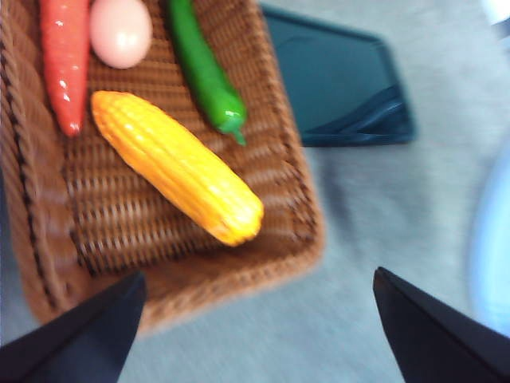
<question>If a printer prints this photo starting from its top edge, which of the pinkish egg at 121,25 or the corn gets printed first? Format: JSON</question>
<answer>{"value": "the pinkish egg"}</answer>
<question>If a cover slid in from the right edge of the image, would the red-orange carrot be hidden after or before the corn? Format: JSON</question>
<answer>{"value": "after"}</answer>
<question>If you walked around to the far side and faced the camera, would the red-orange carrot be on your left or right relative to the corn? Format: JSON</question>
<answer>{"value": "right"}</answer>
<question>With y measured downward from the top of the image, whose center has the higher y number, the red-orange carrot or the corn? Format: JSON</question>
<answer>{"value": "the corn"}</answer>
